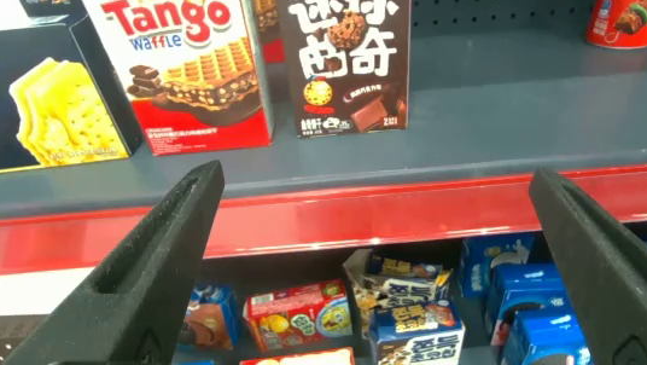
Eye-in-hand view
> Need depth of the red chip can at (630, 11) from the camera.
Around 38.5 cm
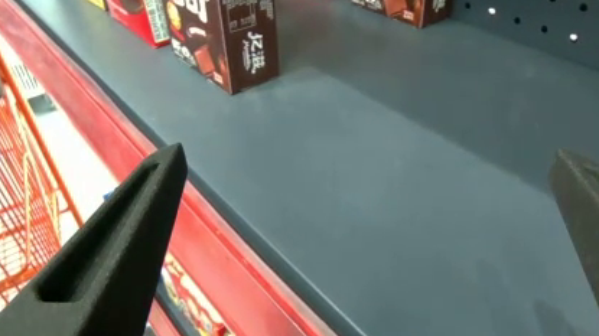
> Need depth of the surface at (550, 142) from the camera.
Around 30.7 cm
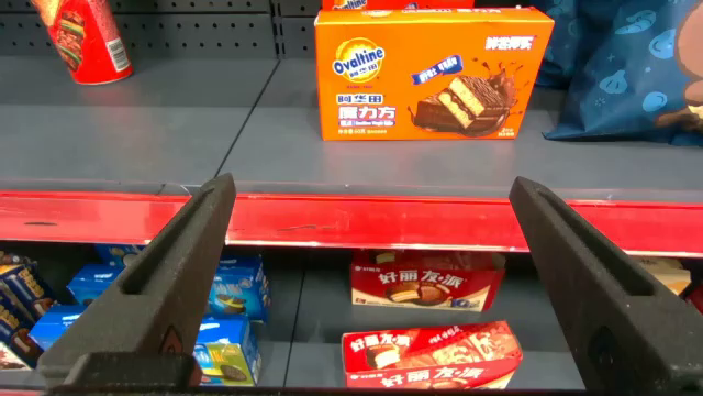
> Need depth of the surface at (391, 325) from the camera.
Around 62.0 cm
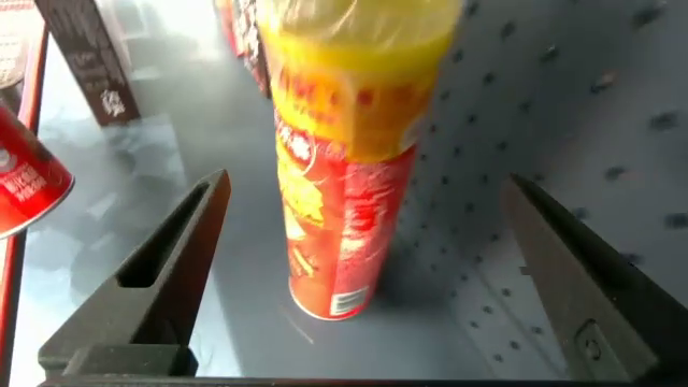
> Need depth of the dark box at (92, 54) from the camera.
Around 32.4 cm
